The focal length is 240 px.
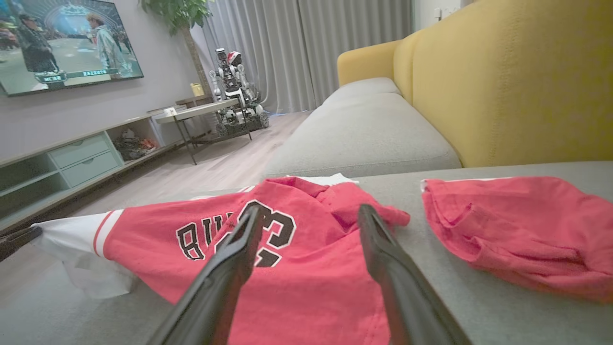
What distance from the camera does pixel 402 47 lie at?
5.306ft

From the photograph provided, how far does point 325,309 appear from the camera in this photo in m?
0.194

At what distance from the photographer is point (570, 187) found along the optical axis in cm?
24.0

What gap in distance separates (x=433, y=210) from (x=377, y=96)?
1.157 metres

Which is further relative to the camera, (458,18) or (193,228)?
(458,18)

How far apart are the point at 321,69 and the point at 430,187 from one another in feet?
10.407

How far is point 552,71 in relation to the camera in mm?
376

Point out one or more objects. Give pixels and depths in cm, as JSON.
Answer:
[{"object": "yellow backrest", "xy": [517, 81], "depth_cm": 40.5}, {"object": "red cloth", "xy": [521, 230], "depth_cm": 19.7}, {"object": "low TV shelf", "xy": [72, 162], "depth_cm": 163.0}, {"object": "garment", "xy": [296, 268], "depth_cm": 21.9}]

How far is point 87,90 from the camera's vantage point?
1.926 meters

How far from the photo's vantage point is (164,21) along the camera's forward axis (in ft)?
8.674

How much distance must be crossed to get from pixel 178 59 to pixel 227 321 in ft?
11.260

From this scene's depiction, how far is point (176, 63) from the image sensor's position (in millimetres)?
2789

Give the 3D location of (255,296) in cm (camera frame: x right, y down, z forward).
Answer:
(-4.4, 10.8, 20.6)

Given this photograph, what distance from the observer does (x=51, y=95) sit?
1694 mm

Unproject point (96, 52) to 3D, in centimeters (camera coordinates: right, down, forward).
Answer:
(-177.3, -101.1, 192.7)

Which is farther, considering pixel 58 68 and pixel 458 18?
pixel 58 68

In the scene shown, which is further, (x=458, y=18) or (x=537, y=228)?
(x=458, y=18)

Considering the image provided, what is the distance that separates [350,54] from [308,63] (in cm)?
96.4
